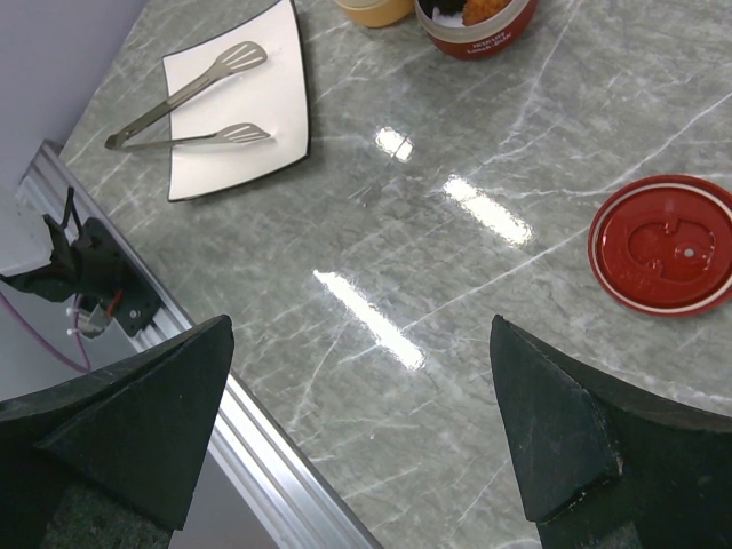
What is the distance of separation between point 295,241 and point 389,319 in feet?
0.49

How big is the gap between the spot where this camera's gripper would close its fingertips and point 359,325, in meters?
0.34

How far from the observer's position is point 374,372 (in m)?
0.47

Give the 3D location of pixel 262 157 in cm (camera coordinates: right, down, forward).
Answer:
(-13.5, -13.9, 54.2)

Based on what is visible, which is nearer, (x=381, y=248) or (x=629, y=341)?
(x=629, y=341)

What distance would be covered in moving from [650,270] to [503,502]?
243 mm

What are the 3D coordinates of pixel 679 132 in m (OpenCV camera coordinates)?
(0.263, -0.121, 0.383)

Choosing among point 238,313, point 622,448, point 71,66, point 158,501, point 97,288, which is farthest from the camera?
point 71,66

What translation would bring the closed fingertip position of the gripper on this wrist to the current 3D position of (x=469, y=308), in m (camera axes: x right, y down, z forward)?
(0.098, 0.017, 0.290)

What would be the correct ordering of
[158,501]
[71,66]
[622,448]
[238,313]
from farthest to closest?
[71,66], [238,313], [158,501], [622,448]

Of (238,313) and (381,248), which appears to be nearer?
(381,248)

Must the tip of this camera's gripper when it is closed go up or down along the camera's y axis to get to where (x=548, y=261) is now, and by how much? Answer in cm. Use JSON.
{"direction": "up", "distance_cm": 2.8}

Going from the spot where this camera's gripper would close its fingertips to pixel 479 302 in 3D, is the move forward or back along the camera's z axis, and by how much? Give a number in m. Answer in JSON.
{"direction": "forward", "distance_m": 0.286}

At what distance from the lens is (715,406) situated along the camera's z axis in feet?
1.16

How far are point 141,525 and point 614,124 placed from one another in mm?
451

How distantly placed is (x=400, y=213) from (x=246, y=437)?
316 mm

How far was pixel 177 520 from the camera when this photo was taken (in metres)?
0.11

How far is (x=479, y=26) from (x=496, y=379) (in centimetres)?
38.0

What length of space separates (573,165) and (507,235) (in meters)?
0.09

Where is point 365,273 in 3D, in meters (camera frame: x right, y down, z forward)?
(-0.010, 0.002, 0.487)

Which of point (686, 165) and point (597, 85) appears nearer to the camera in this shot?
point (686, 165)

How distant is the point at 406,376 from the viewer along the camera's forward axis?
457 mm

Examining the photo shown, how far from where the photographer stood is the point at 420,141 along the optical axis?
47.8 cm

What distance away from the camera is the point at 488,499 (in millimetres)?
414

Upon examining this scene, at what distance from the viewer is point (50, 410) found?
0.07 metres

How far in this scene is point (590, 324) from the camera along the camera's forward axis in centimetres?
39.5

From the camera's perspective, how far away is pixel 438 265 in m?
0.46
